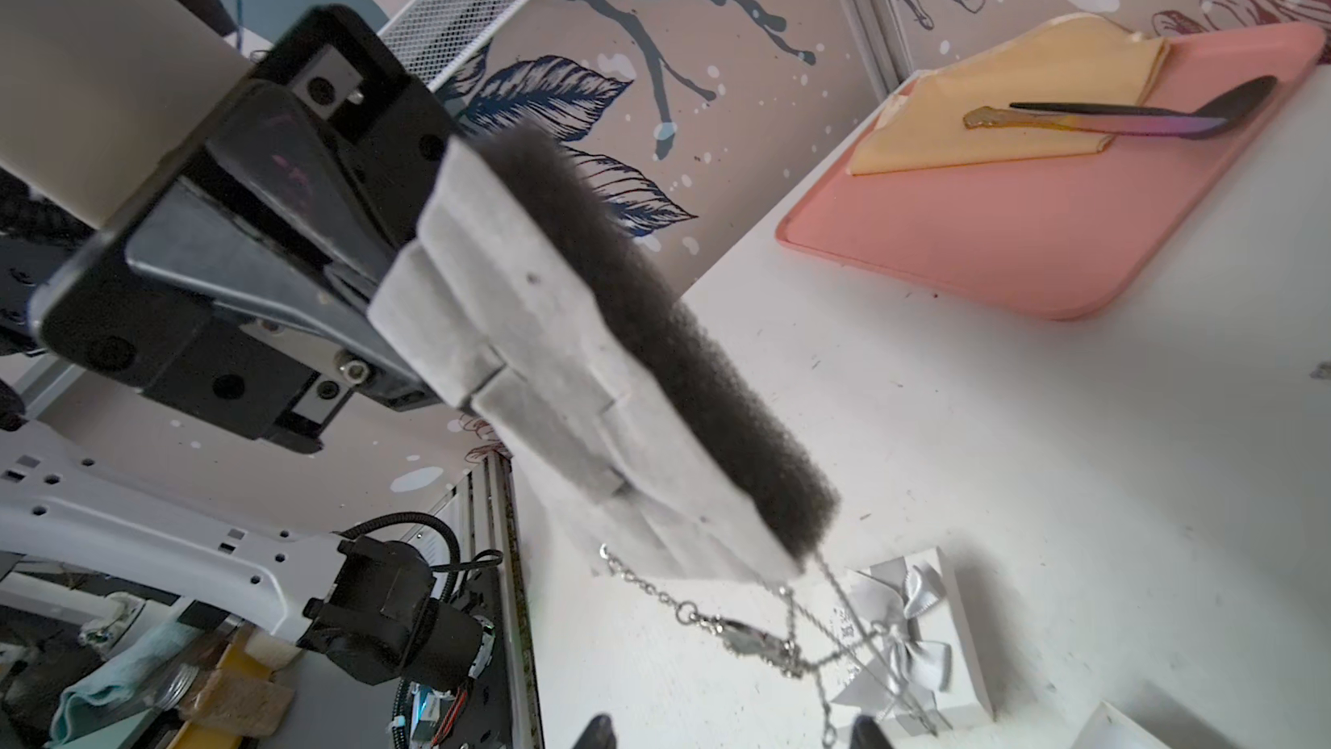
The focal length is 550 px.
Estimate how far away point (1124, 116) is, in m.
0.42
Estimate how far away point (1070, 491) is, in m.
0.30
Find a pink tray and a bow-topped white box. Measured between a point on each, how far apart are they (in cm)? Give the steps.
Pink tray: pixel (1032, 235), depth ~ 41.8 cm
Bow-topped white box: pixel (903, 595), depth ~ 27.5 cm
Difference across the image ~ 26.2 cm
Depth difference = 41.8 - 27.5 = 14.3 cm
Straight-line distance = sqrt(difference across the image**2 + depth difference**2) = sqrt(26.2**2 + 14.3**2) = 29.8 cm
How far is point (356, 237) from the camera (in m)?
0.11
